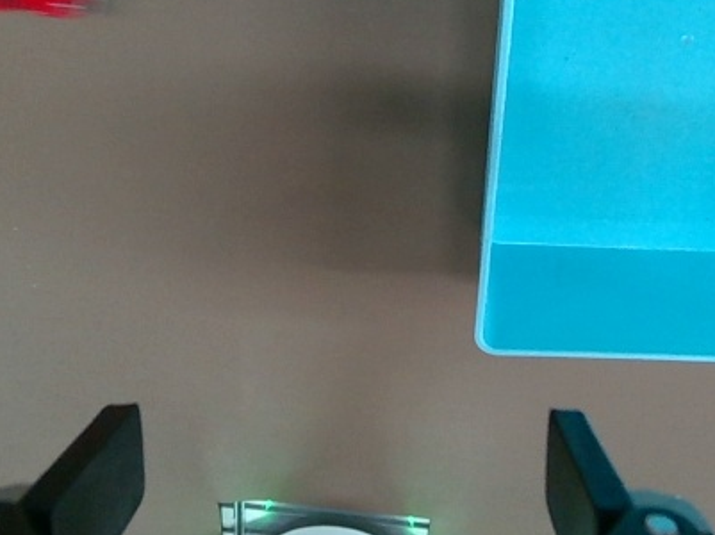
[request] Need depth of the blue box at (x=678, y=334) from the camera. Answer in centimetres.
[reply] 40.7
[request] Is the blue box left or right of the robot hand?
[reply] right
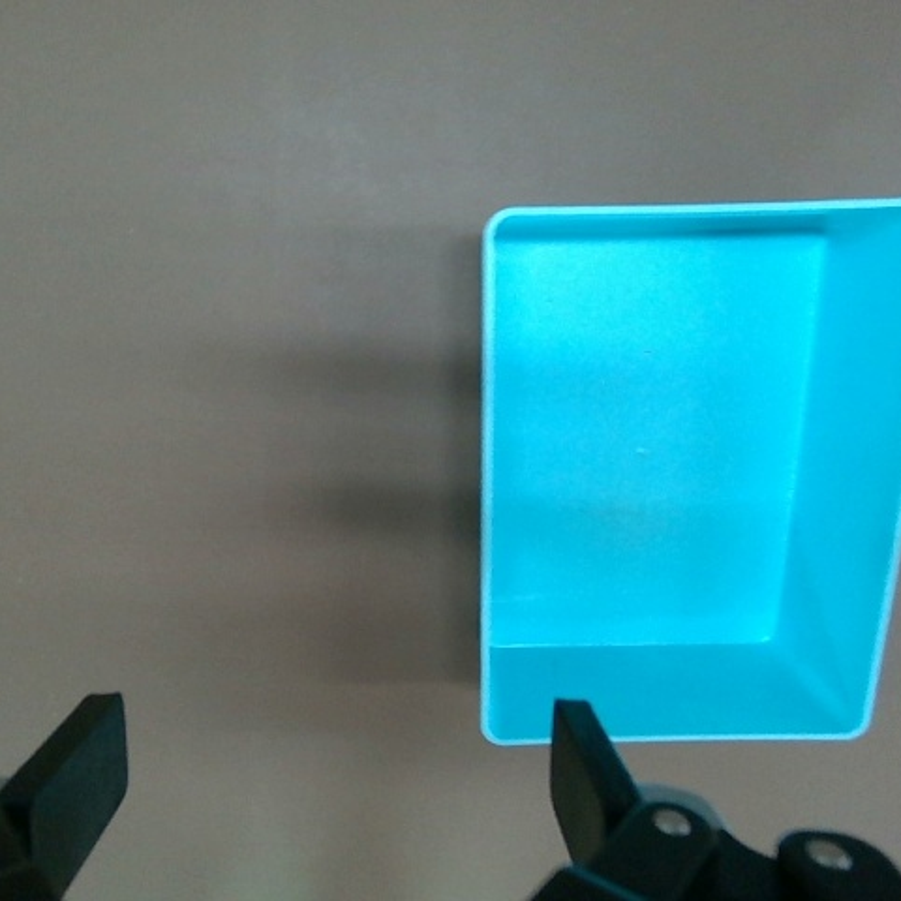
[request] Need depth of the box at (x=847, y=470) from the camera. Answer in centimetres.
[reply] 46.2
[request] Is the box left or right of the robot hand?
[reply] right
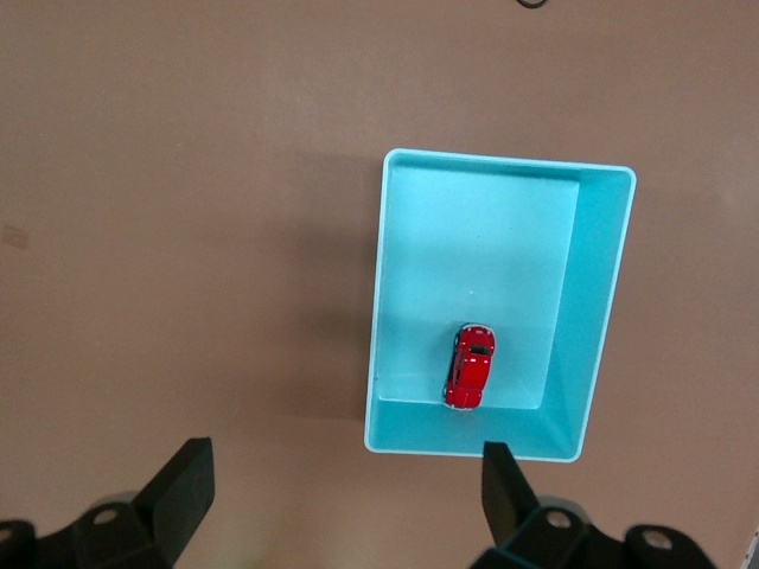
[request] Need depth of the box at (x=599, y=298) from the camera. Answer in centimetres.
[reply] 48.4
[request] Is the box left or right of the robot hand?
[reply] right
